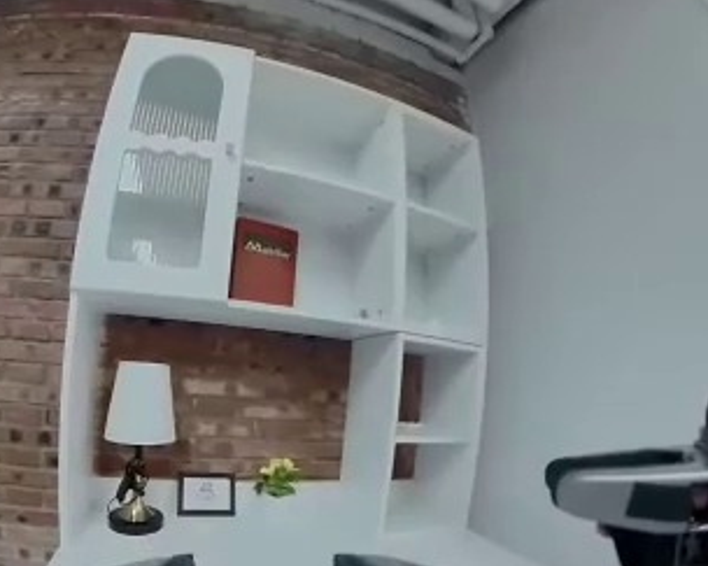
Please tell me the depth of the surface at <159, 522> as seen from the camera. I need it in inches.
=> 22.0 inches
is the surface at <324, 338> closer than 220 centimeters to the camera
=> yes
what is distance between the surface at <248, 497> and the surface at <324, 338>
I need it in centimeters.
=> 52.1 centimeters
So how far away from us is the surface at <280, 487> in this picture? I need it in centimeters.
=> 74.5 centimeters
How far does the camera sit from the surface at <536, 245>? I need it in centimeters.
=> 128.6 centimeters
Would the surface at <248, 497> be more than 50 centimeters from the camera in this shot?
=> yes
